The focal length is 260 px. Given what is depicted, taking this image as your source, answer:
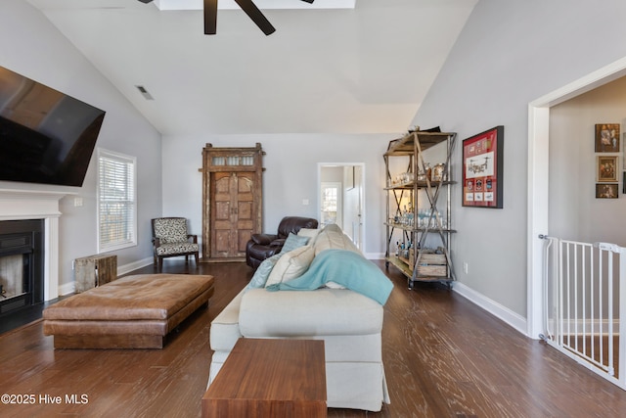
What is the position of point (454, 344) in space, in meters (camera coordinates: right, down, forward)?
(1.17, 1.12, 2.20)

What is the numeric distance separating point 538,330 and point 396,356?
52.6 inches

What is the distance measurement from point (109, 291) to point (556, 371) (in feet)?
11.8

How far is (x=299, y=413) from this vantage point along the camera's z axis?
0.83m

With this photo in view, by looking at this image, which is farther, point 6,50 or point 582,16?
point 6,50

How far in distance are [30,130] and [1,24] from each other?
1075 millimetres

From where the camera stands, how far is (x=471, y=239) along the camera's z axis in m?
3.17

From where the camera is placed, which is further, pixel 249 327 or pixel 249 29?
pixel 249 29

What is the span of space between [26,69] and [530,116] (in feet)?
16.6

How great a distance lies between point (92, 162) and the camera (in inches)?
148

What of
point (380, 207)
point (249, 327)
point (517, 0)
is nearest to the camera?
point (249, 327)

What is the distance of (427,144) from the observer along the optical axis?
13.2ft

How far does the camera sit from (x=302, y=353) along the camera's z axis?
110cm

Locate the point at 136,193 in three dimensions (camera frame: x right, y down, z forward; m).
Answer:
(-3.14, -0.28, 4.70)

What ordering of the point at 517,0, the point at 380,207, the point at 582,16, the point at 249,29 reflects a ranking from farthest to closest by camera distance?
the point at 380,207
the point at 249,29
the point at 517,0
the point at 582,16

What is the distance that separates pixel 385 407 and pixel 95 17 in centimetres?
486

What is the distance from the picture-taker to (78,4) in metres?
3.01

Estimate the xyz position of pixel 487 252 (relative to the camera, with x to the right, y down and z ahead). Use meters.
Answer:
(1.92, 0.47, 2.90)

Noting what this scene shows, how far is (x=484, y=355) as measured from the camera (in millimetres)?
2029

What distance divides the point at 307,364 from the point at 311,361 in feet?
0.08

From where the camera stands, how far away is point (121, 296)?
225cm

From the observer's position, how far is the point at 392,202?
5.35 m

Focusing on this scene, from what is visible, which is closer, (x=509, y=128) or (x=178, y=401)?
(x=178, y=401)
